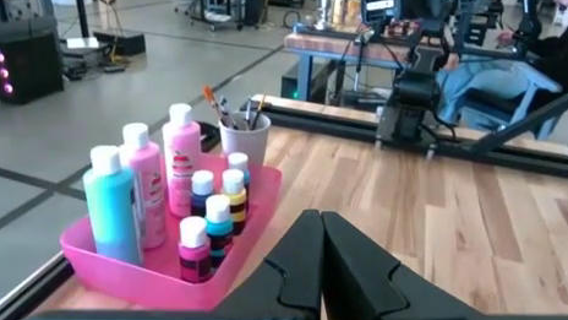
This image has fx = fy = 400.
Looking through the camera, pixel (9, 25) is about 3.23 metres away.
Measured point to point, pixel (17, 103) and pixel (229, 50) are 2.59 metres apart.
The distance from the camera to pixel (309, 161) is 0.77 metres.
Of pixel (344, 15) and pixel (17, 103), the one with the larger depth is pixel (17, 103).
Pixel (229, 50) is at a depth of 5.12 metres.
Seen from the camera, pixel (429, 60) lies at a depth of 0.77 metres.
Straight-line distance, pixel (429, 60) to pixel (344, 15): 1.63 metres.
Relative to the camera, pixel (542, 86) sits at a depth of 1.93 metres.
